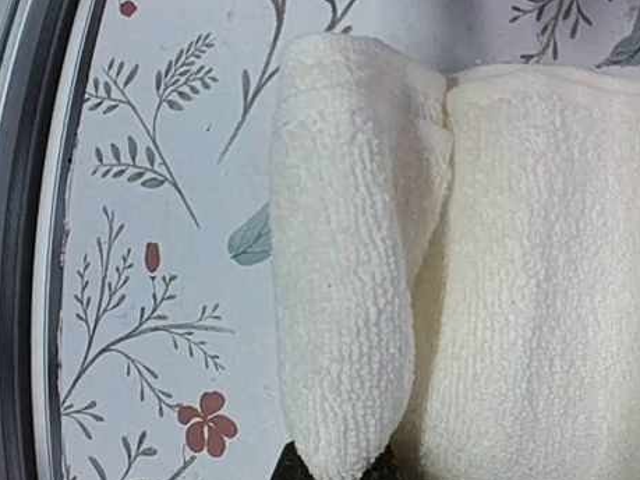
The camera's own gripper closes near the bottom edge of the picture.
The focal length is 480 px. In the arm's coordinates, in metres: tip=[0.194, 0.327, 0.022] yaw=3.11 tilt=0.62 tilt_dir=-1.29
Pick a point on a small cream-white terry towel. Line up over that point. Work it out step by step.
Small cream-white terry towel: pixel (523, 258)
Spot straight below the gripper: (338, 460)
Offset right in the picture ≈ 0.039 m
Offset up in the picture ≈ 0.042 m
Picture right, in the arm's axes = (cos(yaw), sin(yaw)) = (cos(3.11), sin(3.11)) = (-1.000, 0.032)
Picture up, in the arm's axes = (-sin(yaw), cos(yaw)) = (-0.032, -1.000)
Move = offset right × picture right + offset up × picture up = 0.039 × (-1.000, 0.032) + 0.042 × (-0.032, -1.000) = (-0.040, -0.041) m
New position = tip + move = (0.194, 0.327) + (-0.040, -0.041) = (0.154, 0.286) m
Distance to move = √((-0.040)² + (-0.041)²) = 0.057 m
Lined up before the move (within 0.02 m)? 0.057 ≥ 0.02, so no
